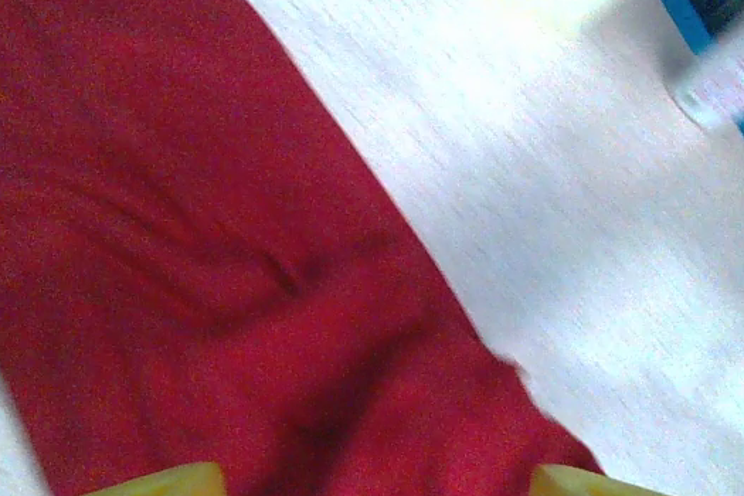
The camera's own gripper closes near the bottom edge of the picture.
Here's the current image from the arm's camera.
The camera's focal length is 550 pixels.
### Which way should the end effector shift to line up with the red cloth seen at (199, 282), left or right? Format: JSON
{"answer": "left"}

### Would moving the gripper 0.4 m in its pointing direction leave it still before the red cloth seen at (199, 282)? Format: JSON
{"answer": false}

